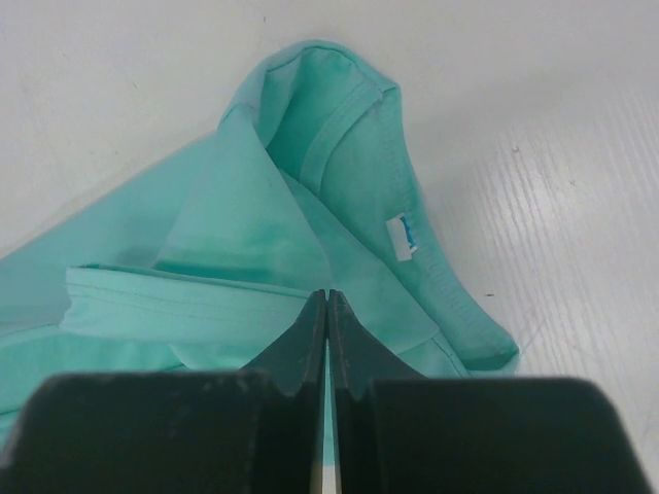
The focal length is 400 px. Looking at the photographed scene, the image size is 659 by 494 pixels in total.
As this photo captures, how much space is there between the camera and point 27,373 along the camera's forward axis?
13.54 inches

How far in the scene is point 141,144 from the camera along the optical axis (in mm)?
296

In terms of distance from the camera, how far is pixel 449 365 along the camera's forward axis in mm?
247

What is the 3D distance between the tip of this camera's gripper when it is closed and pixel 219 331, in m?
0.067

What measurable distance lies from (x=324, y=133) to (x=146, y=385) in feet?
0.798

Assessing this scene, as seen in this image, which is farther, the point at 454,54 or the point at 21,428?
the point at 454,54

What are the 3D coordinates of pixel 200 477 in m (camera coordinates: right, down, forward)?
(-0.009, 0.016, 0.028)

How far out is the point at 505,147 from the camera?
0.227 meters

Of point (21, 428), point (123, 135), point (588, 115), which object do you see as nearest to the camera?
point (21, 428)

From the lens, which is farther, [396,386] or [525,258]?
[525,258]

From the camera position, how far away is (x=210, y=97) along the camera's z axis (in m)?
0.275

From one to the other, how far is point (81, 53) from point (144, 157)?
94 millimetres

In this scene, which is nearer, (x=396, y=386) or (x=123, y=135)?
(x=396, y=386)

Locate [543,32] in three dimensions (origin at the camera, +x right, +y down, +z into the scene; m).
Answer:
(0.114, -0.119, 0.214)

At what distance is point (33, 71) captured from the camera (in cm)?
31.6

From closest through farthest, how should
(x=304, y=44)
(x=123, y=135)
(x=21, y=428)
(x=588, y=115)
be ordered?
(x=21, y=428)
(x=588, y=115)
(x=304, y=44)
(x=123, y=135)

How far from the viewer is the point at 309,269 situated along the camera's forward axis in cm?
19.0

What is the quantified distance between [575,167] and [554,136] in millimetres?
20

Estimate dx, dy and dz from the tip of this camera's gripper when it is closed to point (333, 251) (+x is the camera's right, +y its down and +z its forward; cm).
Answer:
(0.3, -1.8, 10.4)

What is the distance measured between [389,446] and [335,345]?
0.214 ft

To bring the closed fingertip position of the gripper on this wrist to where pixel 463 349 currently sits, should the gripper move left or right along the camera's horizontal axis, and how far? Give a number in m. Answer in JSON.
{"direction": "right", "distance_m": 0.084}

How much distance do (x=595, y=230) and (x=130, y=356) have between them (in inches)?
13.33

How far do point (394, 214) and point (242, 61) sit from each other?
0.472ft

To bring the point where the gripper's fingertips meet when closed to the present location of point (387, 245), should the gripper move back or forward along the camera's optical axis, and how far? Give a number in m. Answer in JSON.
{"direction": "forward", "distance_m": 0.107}

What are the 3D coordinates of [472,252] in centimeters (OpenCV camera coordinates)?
(8.5, 0.0, 24.0)

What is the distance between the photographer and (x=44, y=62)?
0.312 meters

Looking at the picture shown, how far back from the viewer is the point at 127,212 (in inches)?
12.08
